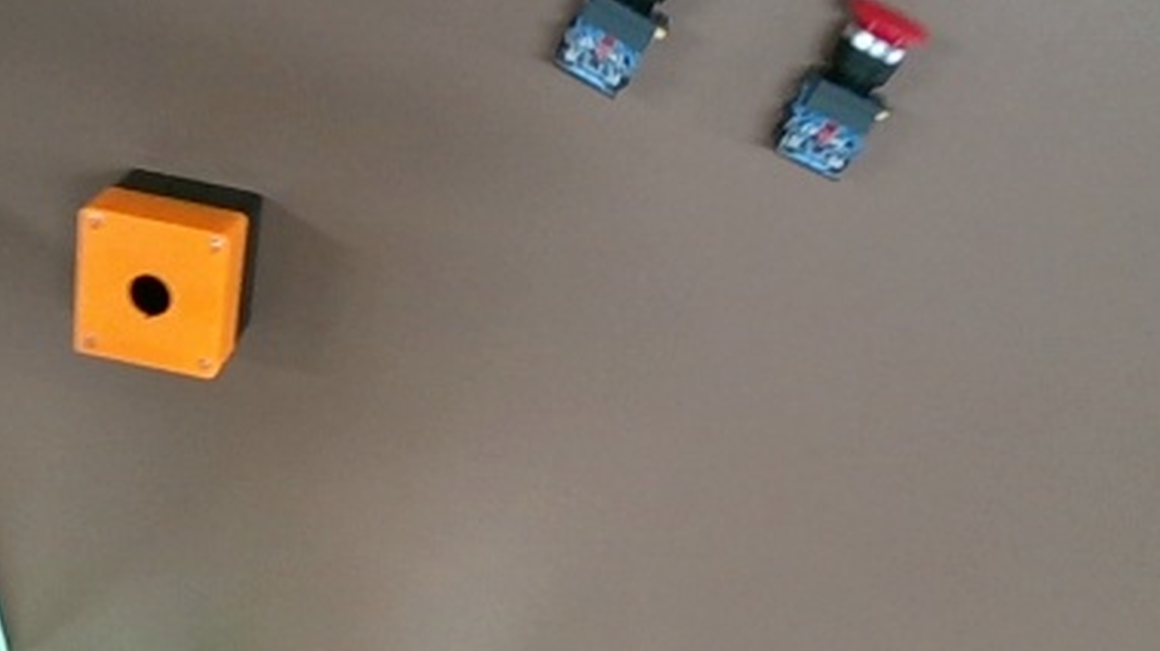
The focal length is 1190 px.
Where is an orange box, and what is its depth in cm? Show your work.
Pixel: (167, 244)
Opposite edges: (153, 365), (173, 176)
Size in the image = sqrt((173 - 153)^2 + (365 - 176)^2) = 190 px
Real size: about 9.9 cm
Distance = focal length * real size / size in the image = 1190 * 9.9 / 190 = 62.0 cm
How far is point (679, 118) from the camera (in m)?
0.58
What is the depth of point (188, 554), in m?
0.71
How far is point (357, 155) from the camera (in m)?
0.60
